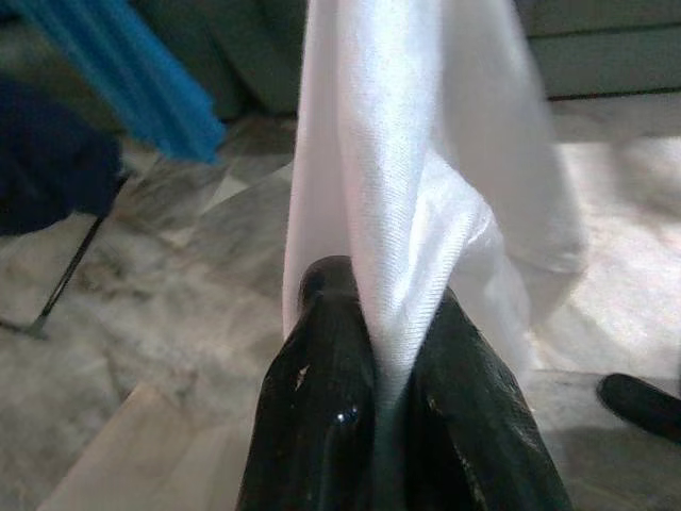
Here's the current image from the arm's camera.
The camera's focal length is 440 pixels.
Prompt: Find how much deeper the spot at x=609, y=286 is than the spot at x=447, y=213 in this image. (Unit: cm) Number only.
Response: 74.4

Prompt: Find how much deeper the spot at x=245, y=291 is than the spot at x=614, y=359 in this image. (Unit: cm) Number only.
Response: 23.1

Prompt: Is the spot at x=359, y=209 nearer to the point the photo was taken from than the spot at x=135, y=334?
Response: Yes.

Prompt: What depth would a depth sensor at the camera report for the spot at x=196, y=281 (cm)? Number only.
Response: 102.8

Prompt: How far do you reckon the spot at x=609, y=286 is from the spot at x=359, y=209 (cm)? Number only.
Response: 90.7

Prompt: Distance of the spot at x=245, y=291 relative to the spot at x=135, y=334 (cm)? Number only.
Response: 27.8

